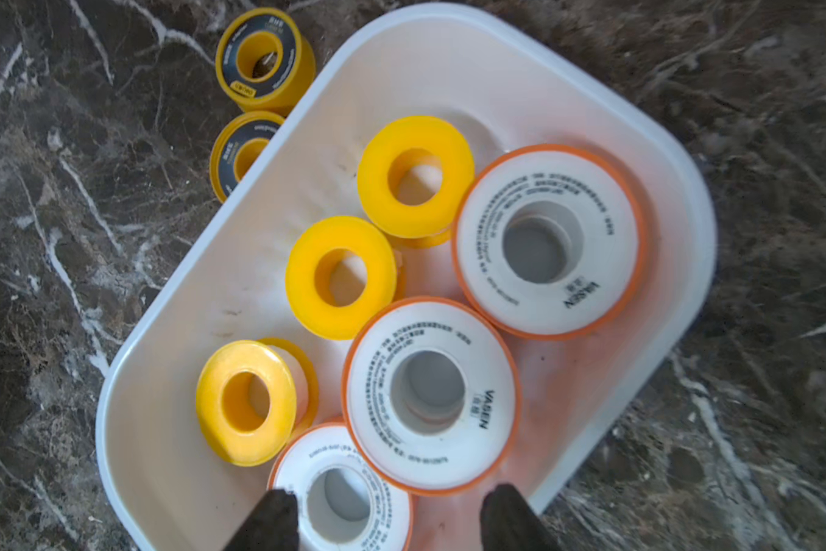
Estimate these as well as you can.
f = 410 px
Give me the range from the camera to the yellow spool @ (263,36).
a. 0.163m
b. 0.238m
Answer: b.
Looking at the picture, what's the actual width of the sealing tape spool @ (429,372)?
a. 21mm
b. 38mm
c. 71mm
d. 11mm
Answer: c.
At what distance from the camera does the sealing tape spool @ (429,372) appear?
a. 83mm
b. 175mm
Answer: b.
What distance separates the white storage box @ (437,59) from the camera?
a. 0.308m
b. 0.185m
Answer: b.
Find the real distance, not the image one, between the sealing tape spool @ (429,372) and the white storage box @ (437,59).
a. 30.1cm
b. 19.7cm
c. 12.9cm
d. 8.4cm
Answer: c.
